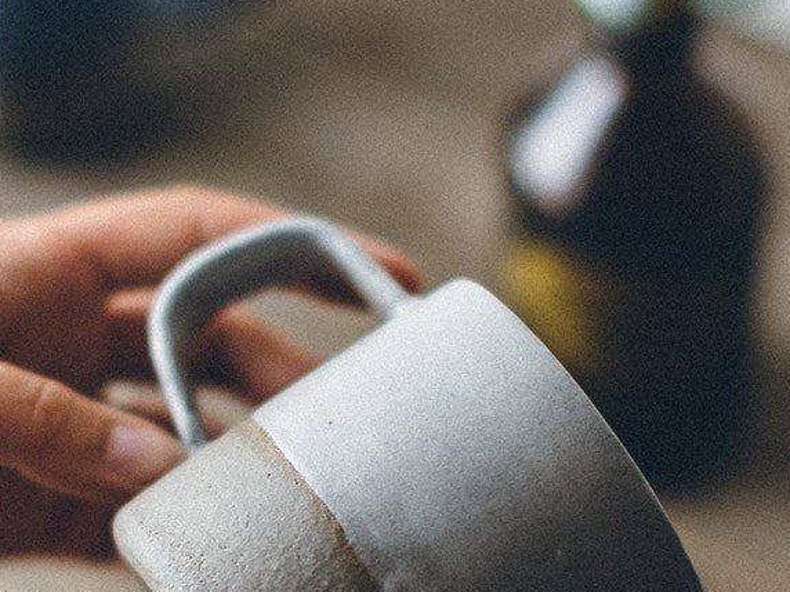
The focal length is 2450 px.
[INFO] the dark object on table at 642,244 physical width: 7.0 centimetres.
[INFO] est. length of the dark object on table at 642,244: 12.6 centimetres.
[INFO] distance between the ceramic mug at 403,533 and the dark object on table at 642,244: 21.3 centimetres.
